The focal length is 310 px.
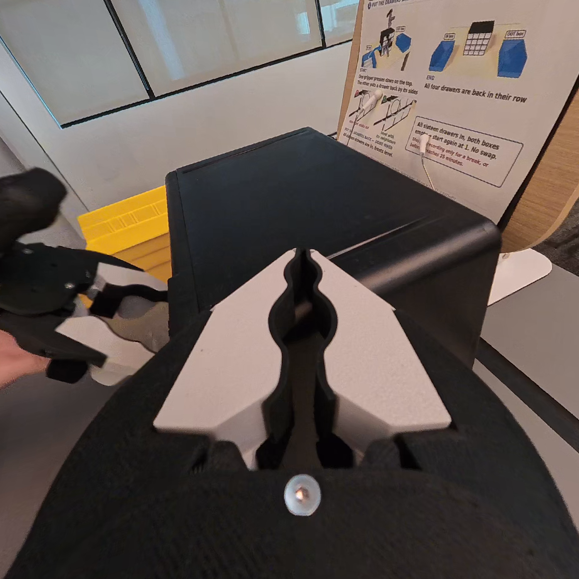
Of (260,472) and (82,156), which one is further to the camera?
(82,156)

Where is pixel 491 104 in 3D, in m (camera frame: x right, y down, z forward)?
(0.162, -0.148, 0.234)

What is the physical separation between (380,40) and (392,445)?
0.43 metres

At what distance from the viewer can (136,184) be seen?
9.029ft

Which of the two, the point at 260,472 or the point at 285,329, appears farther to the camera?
the point at 285,329

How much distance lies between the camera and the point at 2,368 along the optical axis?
0.845 ft

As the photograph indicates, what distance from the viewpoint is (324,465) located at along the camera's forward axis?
21.9 centimetres

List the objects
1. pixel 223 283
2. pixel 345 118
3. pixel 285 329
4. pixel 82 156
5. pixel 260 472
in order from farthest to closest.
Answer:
1. pixel 82 156
2. pixel 345 118
3. pixel 223 283
4. pixel 285 329
5. pixel 260 472

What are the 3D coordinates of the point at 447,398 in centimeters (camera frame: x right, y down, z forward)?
(3.5, 2.4, 6.8)

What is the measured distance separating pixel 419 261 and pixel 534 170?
0.16 meters

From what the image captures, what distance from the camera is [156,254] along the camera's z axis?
50.0 cm

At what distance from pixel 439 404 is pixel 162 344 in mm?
437

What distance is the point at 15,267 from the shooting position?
0.25 meters

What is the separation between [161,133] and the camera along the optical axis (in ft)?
8.54

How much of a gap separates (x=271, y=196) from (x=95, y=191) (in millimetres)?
3042

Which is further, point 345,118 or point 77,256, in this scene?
point 345,118

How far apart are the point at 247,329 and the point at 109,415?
0.04m

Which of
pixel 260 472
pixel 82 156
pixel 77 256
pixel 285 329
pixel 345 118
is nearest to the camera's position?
pixel 260 472

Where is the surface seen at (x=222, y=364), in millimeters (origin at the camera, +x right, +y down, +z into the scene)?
(-16, 19, 80)

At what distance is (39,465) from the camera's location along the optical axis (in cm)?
36.2

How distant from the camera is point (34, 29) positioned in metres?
2.10

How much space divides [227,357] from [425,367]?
0.163ft

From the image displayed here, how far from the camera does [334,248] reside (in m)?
0.16
